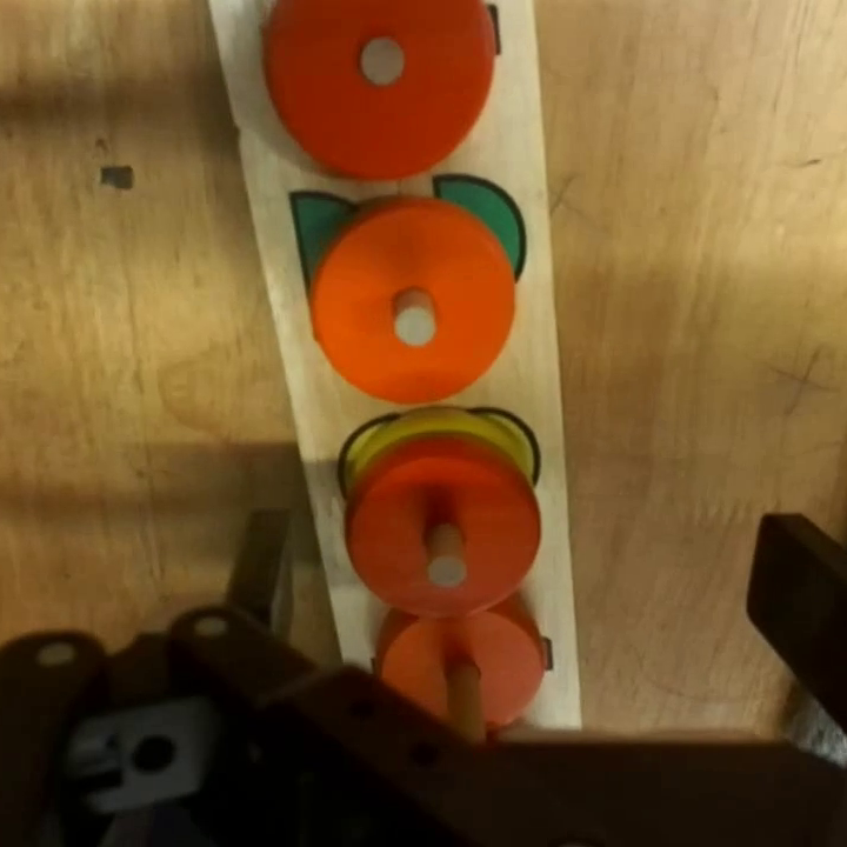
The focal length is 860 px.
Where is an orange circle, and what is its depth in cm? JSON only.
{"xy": [414, 245], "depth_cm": 14.5}
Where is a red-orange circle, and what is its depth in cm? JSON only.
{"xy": [446, 480], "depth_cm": 15.3}
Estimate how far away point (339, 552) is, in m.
0.186
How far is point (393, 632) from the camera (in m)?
0.181
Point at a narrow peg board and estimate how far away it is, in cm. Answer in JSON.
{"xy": [498, 157], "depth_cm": 15.8}
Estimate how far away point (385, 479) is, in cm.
15.4
